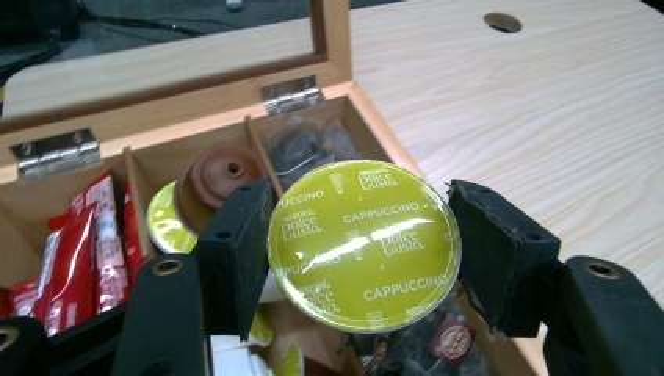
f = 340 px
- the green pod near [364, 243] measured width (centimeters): 5
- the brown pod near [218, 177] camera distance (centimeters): 16
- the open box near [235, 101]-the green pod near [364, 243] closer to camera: green pod
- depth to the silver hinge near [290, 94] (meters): 0.23
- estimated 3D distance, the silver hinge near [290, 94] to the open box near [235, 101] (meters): 0.04
